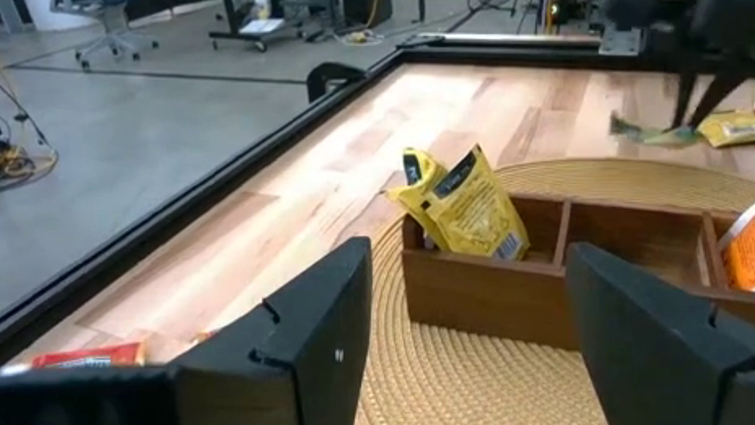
How much more forward travel do the fingers need to be level with the yellow sachet?
About 0.168 m, forward only.
